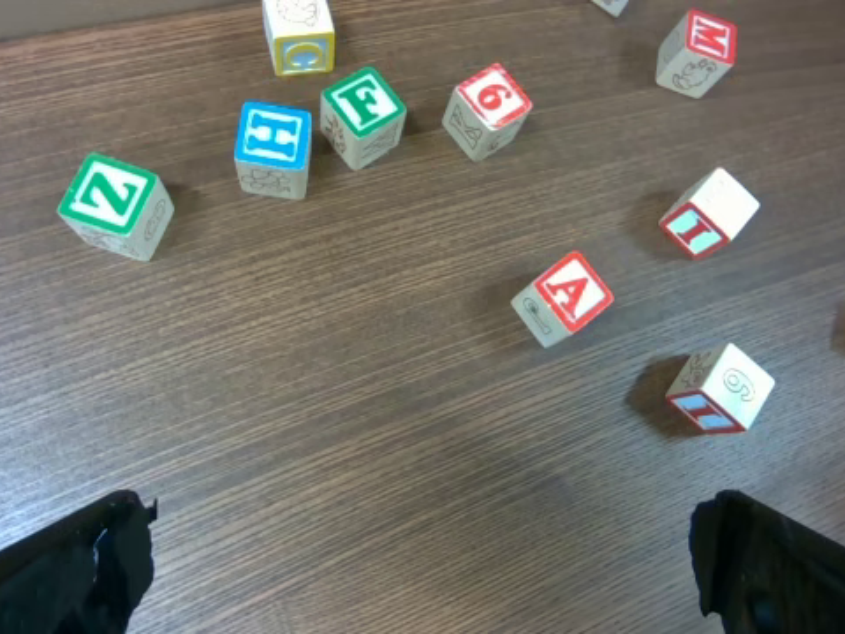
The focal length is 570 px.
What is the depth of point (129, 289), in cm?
24.7
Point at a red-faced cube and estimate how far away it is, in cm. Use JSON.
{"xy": [488, 106], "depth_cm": 27.2}
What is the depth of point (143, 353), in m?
0.242
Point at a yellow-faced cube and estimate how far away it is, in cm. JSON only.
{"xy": [293, 36], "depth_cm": 26.4}
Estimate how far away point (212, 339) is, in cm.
24.9
